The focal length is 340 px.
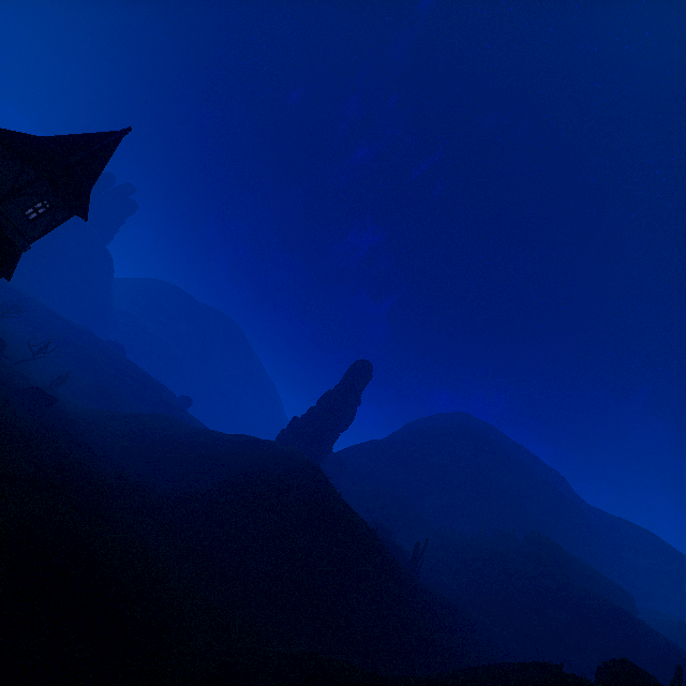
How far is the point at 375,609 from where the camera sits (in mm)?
29625

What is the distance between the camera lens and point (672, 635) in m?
55.0

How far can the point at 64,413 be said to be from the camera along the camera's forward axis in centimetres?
4678

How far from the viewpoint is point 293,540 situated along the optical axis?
104ft

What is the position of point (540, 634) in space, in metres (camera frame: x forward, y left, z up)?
(41.31, -23.82, -35.05)

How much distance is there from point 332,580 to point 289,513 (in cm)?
751

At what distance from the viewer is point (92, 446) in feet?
134

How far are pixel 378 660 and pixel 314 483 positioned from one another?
60.2ft

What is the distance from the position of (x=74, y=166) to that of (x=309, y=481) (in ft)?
123

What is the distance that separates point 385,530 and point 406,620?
2693cm

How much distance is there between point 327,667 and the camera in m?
16.9

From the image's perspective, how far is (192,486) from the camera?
4256cm

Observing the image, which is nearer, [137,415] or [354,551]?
[354,551]

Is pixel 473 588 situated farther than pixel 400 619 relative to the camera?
Yes

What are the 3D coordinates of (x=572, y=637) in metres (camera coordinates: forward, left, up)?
(41.00, -27.48, -35.17)

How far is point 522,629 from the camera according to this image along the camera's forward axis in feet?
138

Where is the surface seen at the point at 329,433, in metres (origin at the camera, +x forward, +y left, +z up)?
(72.94, 2.85, -19.26)

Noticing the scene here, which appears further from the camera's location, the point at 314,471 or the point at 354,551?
the point at 314,471

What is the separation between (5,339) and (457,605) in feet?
277

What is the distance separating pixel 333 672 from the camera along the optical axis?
16500 mm

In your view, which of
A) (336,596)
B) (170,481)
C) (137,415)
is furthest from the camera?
(137,415)

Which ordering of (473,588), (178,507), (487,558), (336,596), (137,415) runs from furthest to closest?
1. (137,415)
2. (487,558)
3. (473,588)
4. (178,507)
5. (336,596)

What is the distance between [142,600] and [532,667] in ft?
71.9
